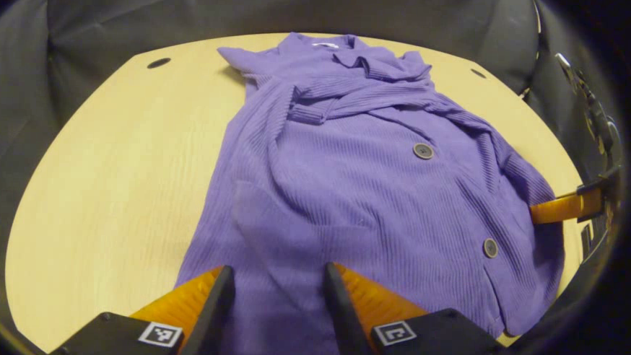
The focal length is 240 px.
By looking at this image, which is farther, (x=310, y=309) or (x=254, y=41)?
(x=254, y=41)

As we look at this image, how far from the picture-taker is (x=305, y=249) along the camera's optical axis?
0.154 m

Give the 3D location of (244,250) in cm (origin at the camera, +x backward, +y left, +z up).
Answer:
(-15.1, 4.9, -5.9)

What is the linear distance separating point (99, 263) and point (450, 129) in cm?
42.9

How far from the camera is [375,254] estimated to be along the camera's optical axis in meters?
0.161

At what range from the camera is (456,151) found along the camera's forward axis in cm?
24.0

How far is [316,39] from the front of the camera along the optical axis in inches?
16.56

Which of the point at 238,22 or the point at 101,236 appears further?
the point at 238,22

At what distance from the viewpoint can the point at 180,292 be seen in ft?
0.301

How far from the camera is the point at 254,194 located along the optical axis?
0.551ft

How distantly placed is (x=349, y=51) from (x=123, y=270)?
453 millimetres

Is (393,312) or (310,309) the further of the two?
(310,309)

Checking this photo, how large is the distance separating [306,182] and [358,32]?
0.594 metres

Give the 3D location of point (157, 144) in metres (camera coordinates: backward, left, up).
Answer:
(-0.218, 0.180, 0.044)

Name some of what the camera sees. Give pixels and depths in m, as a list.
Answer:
- purple garment (365, 194): 0.191 m
- table (105, 201): 0.162 m

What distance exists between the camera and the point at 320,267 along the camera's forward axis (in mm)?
149

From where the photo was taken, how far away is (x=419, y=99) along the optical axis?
0.277 meters
